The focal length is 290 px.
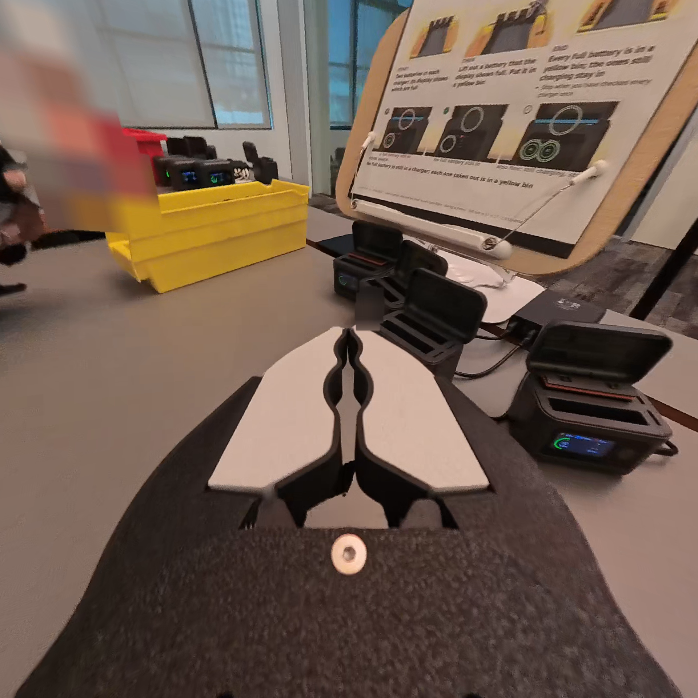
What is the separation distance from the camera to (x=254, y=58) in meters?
3.371

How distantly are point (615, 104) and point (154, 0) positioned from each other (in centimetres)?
439.4

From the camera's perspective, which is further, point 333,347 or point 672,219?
point 672,219

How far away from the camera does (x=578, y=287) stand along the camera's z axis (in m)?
2.062

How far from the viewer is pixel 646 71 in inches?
8.43

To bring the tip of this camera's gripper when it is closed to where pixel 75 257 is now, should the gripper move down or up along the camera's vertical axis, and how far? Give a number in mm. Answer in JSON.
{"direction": "up", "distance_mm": 148}

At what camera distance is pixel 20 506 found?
18.5 cm

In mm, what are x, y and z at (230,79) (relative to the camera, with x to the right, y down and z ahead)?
(-1344, -3065, 3325)

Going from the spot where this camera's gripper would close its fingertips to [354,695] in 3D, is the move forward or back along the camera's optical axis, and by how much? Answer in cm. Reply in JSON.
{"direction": "back", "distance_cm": 10.8}

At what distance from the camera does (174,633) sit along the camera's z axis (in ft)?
0.135

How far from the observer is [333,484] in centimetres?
7.7

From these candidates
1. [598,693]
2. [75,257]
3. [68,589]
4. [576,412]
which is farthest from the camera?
[75,257]

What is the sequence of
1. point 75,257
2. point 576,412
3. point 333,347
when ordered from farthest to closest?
point 75,257, point 576,412, point 333,347

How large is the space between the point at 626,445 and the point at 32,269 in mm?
748

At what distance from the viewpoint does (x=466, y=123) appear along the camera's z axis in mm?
301

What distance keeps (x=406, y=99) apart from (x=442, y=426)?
1.381 ft

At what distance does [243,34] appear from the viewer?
320.8 cm

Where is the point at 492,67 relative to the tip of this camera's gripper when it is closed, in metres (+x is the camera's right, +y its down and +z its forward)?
(0.139, -0.265, 0.140)

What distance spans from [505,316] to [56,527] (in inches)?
17.53

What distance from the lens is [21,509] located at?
0.603 ft

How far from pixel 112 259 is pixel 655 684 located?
0.664m

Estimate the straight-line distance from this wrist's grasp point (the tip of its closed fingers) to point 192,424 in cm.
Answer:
17.2

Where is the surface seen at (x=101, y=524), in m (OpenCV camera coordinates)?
(-0.150, 0.107, 0.178)

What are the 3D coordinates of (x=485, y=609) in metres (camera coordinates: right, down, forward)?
(0.020, 0.039, 0.043)

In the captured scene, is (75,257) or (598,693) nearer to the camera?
(598,693)

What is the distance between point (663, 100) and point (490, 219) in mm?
126

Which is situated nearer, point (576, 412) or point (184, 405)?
point (576, 412)
